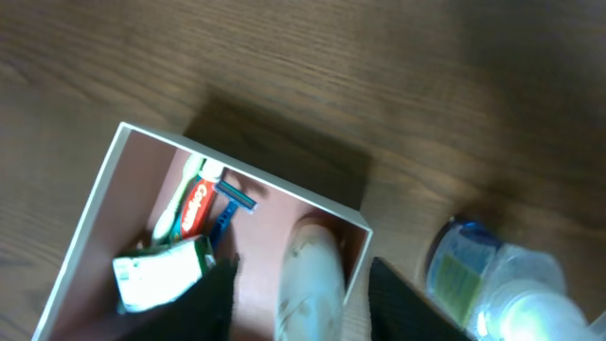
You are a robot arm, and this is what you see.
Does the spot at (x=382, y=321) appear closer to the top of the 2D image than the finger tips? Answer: no
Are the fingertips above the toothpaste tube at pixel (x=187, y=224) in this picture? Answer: no
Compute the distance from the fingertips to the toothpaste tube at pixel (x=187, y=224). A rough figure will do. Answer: approx. 0.22 m
